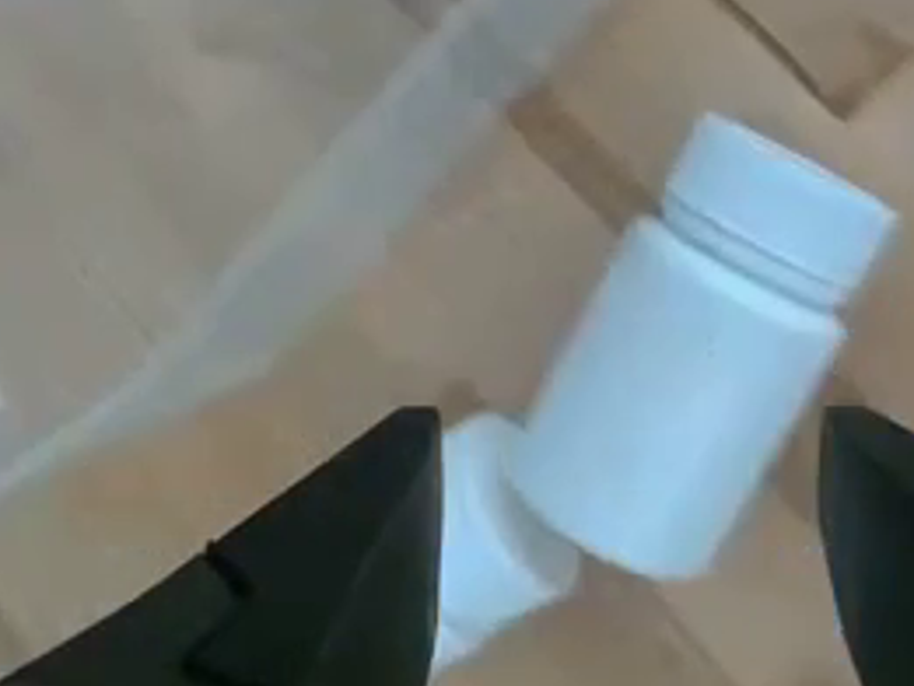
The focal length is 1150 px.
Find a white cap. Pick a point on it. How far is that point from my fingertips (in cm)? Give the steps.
Where the fingertips would meet: at (657, 467), depth ~ 10.9 cm
White cap: at (758, 208), depth ~ 17.3 cm
Ahead = object depth - fingertip depth = 17.3 - 10.9 = 6.4 cm
Right of the fingertips ~ 2.1 cm
Down from the fingertips ~ -2.8 cm
Total distance = sqrt(ahead**2 + right**2 + down**2) = sqrt(6.4**2 + 2.1**2 + (-2.8)**2) = 7.3 cm
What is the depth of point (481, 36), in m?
0.227
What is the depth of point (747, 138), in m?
0.179
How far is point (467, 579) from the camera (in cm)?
19.5
